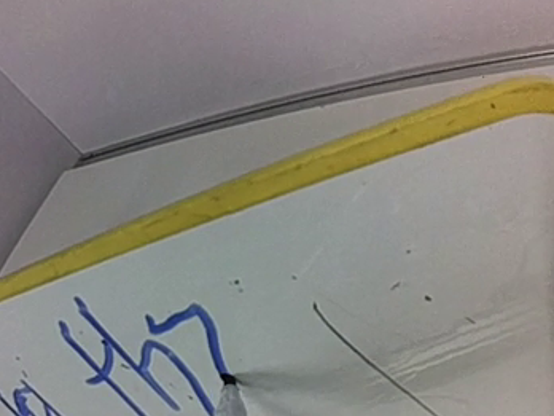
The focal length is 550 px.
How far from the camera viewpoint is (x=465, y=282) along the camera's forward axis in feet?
0.352

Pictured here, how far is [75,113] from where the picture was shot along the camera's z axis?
80.1 centimetres

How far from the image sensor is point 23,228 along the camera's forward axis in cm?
77.7

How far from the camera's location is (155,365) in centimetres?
14.3

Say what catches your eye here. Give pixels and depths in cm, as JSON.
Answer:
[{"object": "board", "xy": [472, 415], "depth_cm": 12.4}]

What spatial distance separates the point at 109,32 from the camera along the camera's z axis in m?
0.647

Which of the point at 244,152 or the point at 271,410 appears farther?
the point at 244,152

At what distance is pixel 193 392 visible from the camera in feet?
0.473

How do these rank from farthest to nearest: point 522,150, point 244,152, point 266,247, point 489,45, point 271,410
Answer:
point 244,152, point 489,45, point 271,410, point 266,247, point 522,150

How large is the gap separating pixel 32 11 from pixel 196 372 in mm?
669

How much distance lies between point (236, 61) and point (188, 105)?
116 millimetres

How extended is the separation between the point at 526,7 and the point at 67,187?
647mm

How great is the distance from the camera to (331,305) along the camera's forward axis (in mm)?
118

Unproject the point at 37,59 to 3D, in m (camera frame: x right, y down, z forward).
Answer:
(-0.341, -0.222, 0.725)

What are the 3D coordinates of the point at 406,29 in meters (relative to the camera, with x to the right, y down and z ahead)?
(0.129, -0.177, 0.517)

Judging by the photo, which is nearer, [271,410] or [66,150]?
[271,410]

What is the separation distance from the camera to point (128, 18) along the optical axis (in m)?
0.620

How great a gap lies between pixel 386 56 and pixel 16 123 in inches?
22.31
